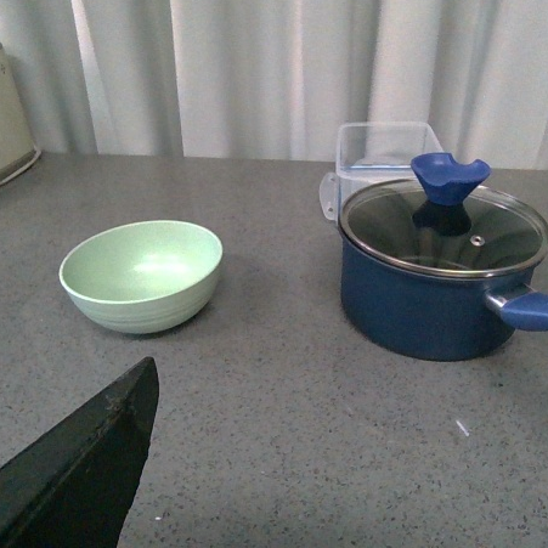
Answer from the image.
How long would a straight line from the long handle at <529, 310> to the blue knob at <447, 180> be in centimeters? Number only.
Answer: 11.4
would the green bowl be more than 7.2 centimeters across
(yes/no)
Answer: Yes
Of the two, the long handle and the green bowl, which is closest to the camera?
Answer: long handle
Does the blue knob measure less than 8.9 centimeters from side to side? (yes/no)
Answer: Yes
